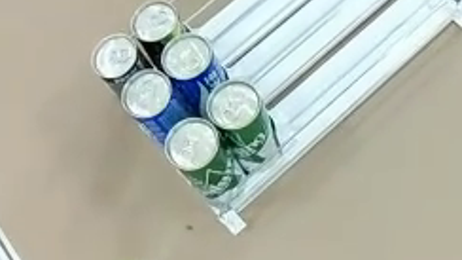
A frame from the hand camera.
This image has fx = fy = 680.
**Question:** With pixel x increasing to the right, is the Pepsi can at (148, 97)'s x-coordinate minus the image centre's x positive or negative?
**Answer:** negative

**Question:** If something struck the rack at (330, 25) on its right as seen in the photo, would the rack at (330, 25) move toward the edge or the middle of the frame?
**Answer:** the middle

